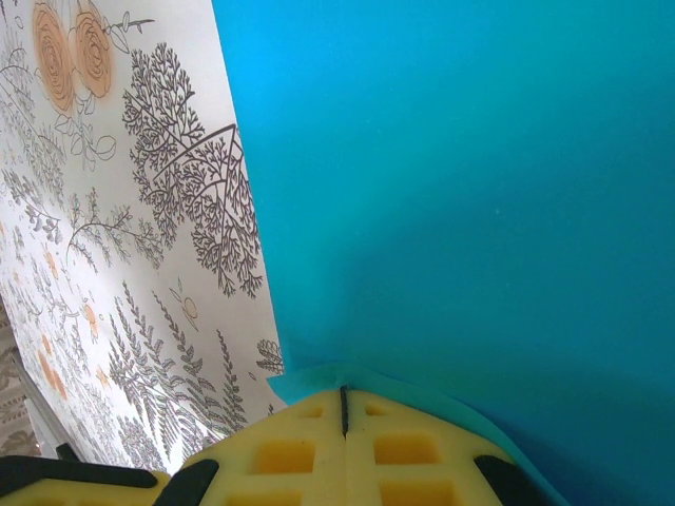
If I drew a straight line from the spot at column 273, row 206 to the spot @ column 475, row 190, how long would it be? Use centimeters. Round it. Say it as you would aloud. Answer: Five centimetres
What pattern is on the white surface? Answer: It has dark line drawings of leafy branches and ferns, with some orange flowers.
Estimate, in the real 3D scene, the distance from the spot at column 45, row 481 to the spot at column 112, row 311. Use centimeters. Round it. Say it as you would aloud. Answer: Eleven centimetres
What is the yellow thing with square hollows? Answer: The gripper's fingers
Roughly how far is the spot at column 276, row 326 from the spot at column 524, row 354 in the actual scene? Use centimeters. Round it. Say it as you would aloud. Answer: Six centimetres
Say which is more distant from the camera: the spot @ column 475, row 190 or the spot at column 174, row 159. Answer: The spot at column 174, row 159
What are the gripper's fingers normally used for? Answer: They are used for grasping and holding objects.
